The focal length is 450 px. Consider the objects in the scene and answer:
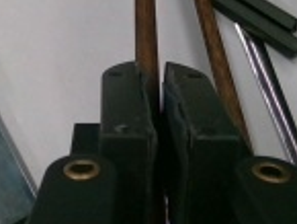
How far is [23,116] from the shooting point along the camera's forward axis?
15.7cm

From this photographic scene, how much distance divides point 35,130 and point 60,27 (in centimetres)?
4.3

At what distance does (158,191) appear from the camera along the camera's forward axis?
3.51 inches

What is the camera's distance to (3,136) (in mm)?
150

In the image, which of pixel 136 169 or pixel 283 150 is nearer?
pixel 136 169

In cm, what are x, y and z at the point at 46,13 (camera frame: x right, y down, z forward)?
(-4.1, -4.0, 17.4)

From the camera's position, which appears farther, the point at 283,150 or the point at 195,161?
the point at 283,150

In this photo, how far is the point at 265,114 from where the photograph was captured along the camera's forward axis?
0.535 ft

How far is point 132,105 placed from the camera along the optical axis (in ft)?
0.269

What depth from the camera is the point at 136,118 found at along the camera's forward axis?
0.078 meters

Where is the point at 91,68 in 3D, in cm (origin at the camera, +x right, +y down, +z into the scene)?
(-2.2, -1.6, 16.5)

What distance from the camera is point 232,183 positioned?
7.3 centimetres

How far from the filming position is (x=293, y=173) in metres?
0.072

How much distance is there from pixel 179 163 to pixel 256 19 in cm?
10.7

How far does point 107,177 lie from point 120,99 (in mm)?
21

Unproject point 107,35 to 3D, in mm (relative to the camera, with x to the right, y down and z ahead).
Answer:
(-16, -30, 171)

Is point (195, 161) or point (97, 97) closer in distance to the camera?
point (195, 161)

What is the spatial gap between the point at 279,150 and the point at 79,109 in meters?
0.071

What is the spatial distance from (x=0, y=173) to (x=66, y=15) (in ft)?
0.220

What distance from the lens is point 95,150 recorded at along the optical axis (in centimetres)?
7.9

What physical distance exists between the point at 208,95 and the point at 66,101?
0.278ft
